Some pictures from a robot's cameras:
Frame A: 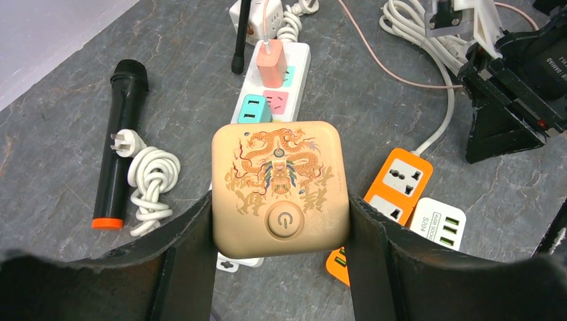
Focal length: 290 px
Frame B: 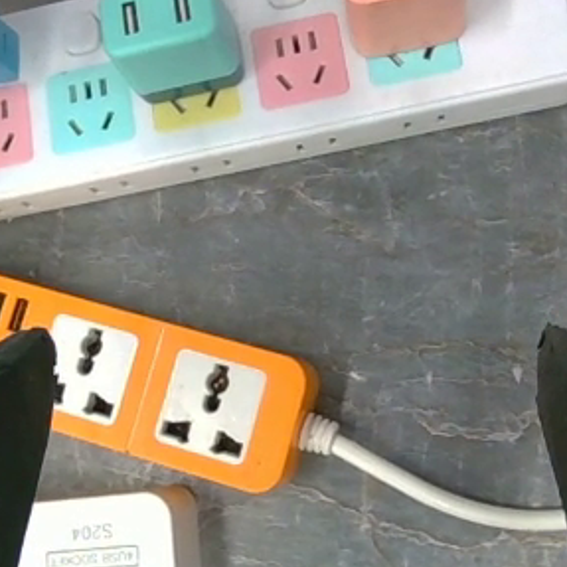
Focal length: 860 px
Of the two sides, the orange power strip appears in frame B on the left.
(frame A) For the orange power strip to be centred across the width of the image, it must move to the left.
